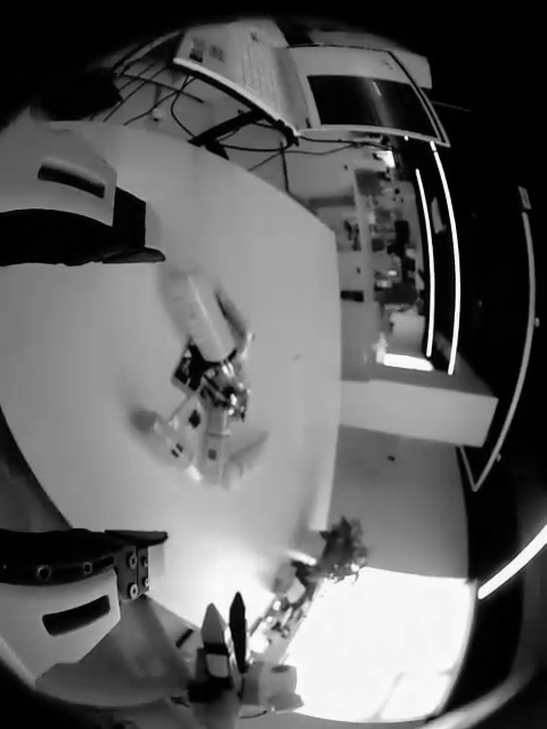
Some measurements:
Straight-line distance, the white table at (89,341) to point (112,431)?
Best guess: 9.4 centimetres.

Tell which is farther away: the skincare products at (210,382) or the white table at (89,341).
Probably the skincare products.

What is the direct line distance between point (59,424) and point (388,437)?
About 376.4 centimetres.

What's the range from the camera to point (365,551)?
86.1 centimetres.

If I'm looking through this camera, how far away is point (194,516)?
33.5 centimetres from the camera.

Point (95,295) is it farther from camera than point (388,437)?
no

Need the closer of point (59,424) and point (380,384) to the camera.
It's point (59,424).

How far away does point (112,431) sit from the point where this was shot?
It's roughly 21.2 centimetres from the lens.

